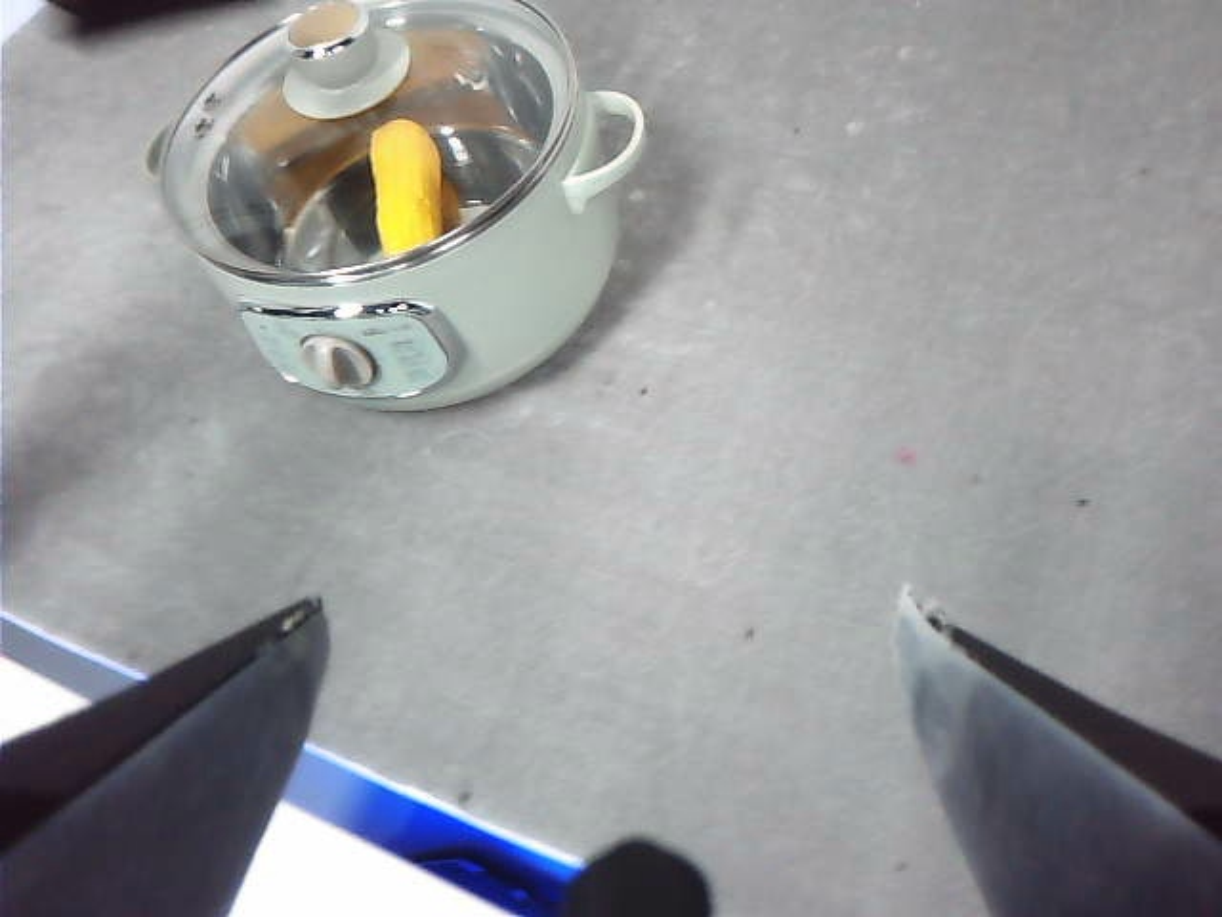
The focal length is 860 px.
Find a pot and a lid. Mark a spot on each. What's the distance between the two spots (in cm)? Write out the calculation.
Pot: at (480, 287), depth ≈ 45.9 cm
Lid: at (480, 115), depth ≈ 57.3 cm
Gap in the image plane ≈ 13.7 cm
Depth gap = 57.3 - 45.9 = 11.4 cm
Straight-line distance = √(gap in the image plane² + depth gap²) = √(13.7² + 11.4²) = 17.8 cm
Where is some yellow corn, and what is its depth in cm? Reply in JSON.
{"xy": [405, 182], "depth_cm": 53.4}
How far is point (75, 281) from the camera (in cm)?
65.2
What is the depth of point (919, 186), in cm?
57.3
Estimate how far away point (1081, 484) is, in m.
0.455
